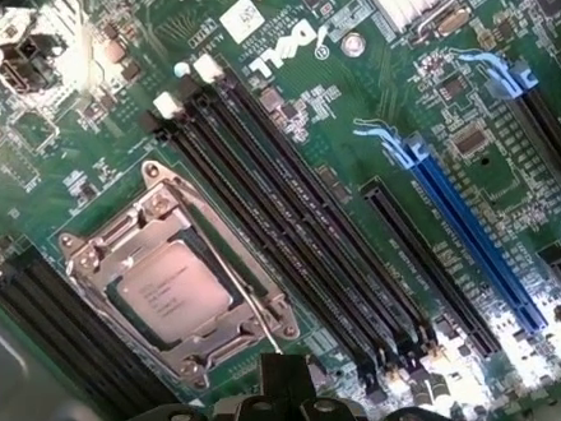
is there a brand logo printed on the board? Yes, a white DELL logo.
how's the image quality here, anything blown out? It's a bit soft, with blown-out highlights at the lower right.
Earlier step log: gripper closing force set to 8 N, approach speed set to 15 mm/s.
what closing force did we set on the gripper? 8 N
Length of the straight line joining the spot at 166,230 and the thin lever at 247,297? approx. 1.8 in
In this picture, how far from the camera is the thin lever at 247,297? approx. 8.5 in
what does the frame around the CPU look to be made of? Silvery metal
